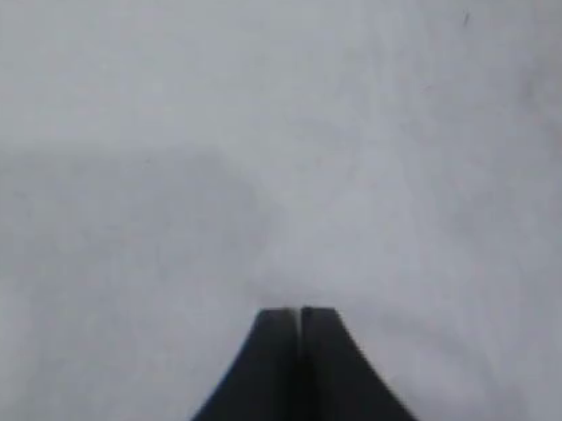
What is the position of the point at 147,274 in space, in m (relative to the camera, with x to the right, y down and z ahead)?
(-0.033, 0.016, 0.164)

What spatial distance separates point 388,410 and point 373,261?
103mm

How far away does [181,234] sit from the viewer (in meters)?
0.17

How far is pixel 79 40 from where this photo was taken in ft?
0.59

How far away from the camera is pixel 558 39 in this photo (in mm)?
239

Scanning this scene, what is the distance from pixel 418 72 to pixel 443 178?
38 mm

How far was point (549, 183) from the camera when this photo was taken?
0.700ft

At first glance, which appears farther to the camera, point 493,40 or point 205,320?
point 493,40

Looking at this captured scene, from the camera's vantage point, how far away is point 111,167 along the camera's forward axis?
0.17 m

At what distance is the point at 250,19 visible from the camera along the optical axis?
20.1cm

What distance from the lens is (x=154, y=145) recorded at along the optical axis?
177mm

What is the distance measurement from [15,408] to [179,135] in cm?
7.8

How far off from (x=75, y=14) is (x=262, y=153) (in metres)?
0.07

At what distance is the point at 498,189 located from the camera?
0.21 metres

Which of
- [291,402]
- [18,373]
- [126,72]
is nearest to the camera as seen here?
[291,402]

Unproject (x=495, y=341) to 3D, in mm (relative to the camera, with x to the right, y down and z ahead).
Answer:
(60, 37, 187)

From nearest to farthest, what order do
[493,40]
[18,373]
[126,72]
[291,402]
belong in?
[291,402] → [18,373] → [126,72] → [493,40]

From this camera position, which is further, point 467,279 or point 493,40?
point 493,40

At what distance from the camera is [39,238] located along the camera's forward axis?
160 mm

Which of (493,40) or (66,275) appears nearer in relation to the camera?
(66,275)

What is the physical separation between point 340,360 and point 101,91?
115 millimetres

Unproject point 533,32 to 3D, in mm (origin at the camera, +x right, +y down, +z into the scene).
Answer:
(91, -65, 236)

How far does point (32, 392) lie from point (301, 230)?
7.7 centimetres
